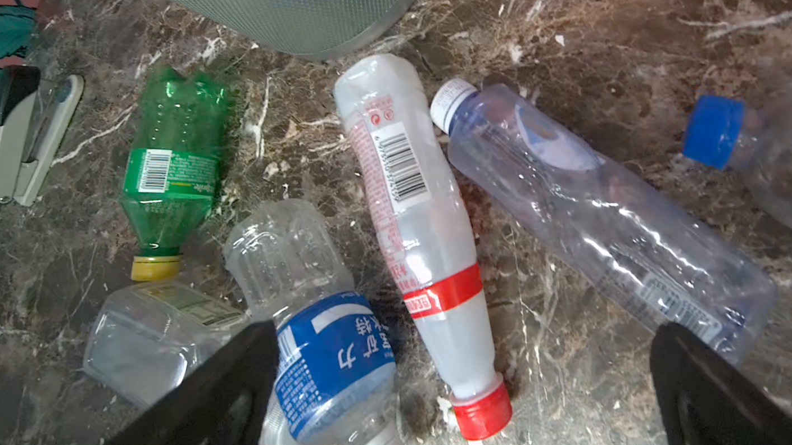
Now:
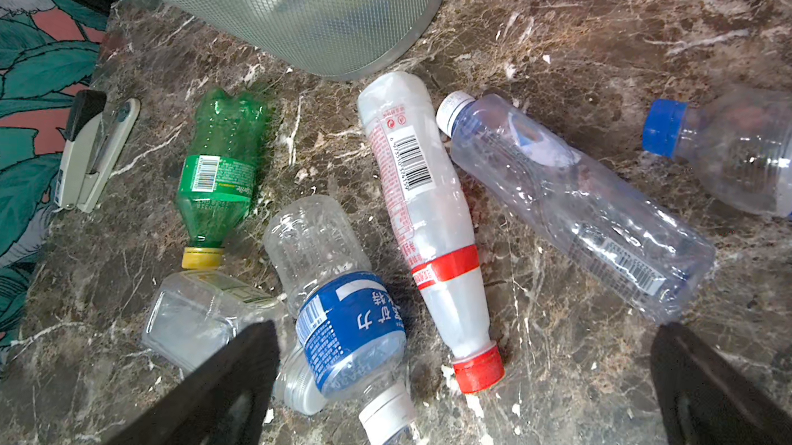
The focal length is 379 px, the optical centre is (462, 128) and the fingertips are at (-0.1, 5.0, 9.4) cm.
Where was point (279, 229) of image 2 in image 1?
[243, 243]
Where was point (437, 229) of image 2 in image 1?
[433, 248]
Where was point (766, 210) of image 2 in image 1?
out of view
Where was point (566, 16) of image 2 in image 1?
out of view
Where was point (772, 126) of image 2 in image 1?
out of view
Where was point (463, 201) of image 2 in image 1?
[463, 212]
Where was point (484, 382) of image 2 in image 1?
[491, 428]
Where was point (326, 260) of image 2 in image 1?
[300, 279]
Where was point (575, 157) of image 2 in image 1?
[597, 161]
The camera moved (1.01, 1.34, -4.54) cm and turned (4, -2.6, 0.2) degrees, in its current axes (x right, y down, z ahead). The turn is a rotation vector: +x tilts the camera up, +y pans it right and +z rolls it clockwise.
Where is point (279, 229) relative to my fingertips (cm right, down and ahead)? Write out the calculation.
Match in image 1: (243, 243)
Lens distortion: small
Without the rotation = (243, 243) rotated by (-4, 2.6, -0.2) degrees = (261, 270)
Disparity in y = 270 − 229 = 41 px
Pixels from centre = 270 − 128 = 142 px
Depth = (focal length × move down − pixels from centre × move ahead) / disparity = (379 × 1.34 − 142 × (-4.54)) / 41 = (507.86 − (-644.68)) / 41 = 1152.54 / 41 = 28.1 cm
Right of the camera ≈ -13.5 cm
Down from the camera ≈ 7.0 cm
Offset = (right, down, depth) − fingertips = (-13.5, 7.0, 28.1) − (-0.1, 5.0, 9.4) = (-13.4, 2.0, 18.7) cm
Would the fingertips close on that exact spot? no
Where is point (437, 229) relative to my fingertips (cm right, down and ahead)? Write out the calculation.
Match in image 1: (433, 248)
Lens distortion: small
Without the rotation = (433, 248) rotated by (-4, 2.6, -0.2) degrees = (450, 278)
Disparity in y = 278 − 229 = 49 px
Pixels from centre = 278 − 128 = 150 px
Depth = (focal length × move down − pixels from centre × move ahead) / disparity = (379 × 1.34 − 150 × (-4.54)) / 49 = (507.86 − (-681)) / 49 = 1188.86 / 49 = 24.3 cm
Right of the camera ≈ -1.6 cm
Down from the camera ≈ 6.1 cm
Offset = (right, down, depth) − fingertips = (-1.6, 6.1, 24.3) − (-0.1, 5.0, 9.4) = (-1.5, 1.1, 14.9) cm
Would the fingertips close on that exact spot? no
